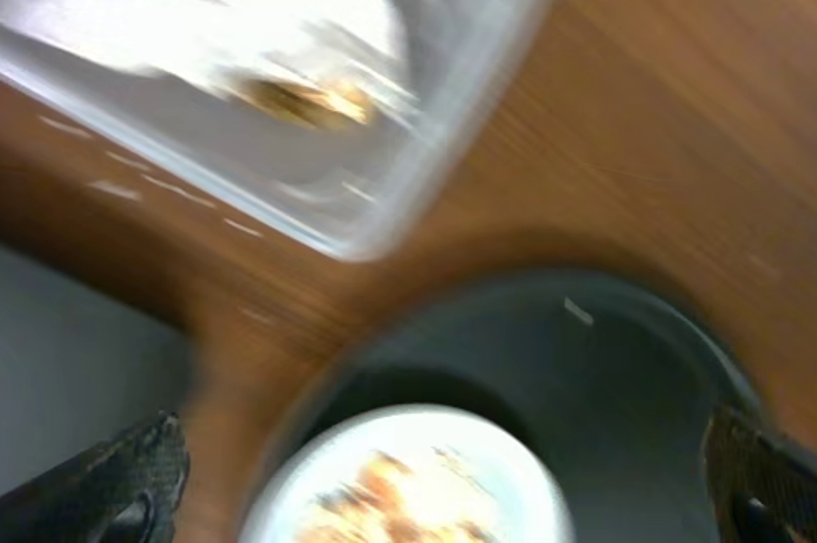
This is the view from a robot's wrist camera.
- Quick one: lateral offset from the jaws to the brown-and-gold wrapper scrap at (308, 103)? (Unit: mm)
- Left: 72 millimeters.
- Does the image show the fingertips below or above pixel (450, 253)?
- Below.
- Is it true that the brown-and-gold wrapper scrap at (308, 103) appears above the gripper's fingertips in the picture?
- Yes.
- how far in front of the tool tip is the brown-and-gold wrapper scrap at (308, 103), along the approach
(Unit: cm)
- 20.7 centimeters.
